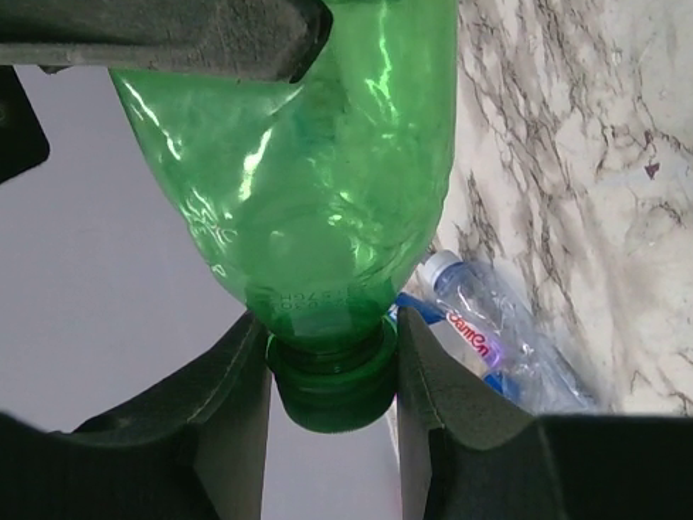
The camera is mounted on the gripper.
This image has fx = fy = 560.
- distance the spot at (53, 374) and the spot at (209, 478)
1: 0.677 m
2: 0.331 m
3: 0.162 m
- 1
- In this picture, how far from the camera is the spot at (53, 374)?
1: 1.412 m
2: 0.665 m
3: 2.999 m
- 2
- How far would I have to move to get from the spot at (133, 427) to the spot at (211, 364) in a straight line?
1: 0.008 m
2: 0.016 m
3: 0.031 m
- 3
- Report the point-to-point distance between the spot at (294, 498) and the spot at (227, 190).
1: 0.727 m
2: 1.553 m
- 1
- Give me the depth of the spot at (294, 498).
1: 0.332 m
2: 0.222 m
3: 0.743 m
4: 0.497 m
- 3
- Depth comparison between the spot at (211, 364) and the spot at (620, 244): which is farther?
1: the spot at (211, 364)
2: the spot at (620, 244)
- 2
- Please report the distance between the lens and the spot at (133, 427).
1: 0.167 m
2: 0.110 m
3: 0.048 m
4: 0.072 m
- 4
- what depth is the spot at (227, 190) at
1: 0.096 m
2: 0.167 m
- 1
